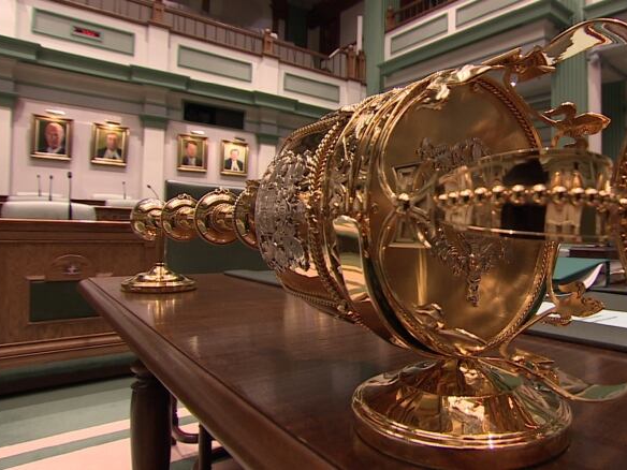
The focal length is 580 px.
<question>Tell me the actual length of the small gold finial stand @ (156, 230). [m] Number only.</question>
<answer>0.20</answer>
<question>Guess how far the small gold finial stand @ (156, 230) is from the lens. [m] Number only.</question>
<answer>1.26</answer>
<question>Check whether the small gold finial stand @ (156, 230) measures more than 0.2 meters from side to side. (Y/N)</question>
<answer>N.</answer>
